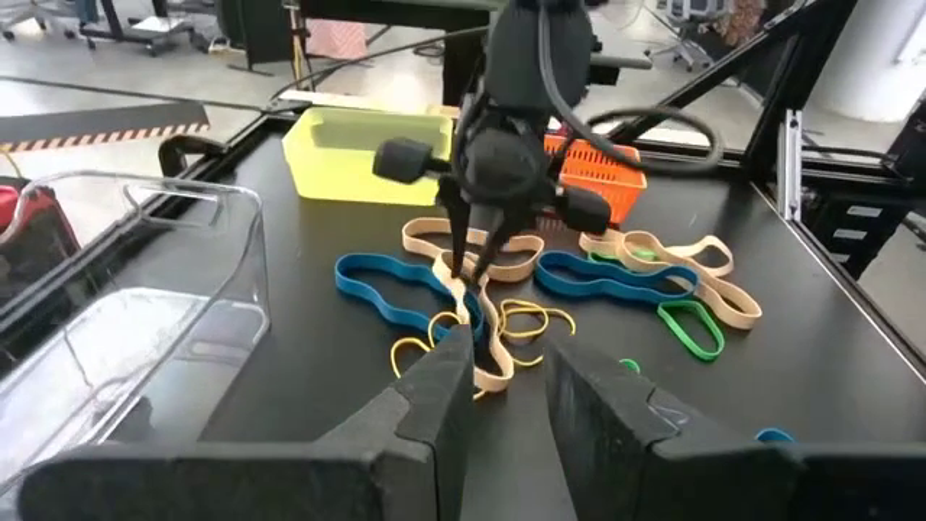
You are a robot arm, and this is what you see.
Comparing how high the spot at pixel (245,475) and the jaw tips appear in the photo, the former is lower.
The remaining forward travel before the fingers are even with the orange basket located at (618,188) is 42.0 centimetres.
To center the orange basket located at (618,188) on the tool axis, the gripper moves 15.6 centimetres to the right and 4.2 centimetres down.
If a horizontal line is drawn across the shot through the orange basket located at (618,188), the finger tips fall below it.
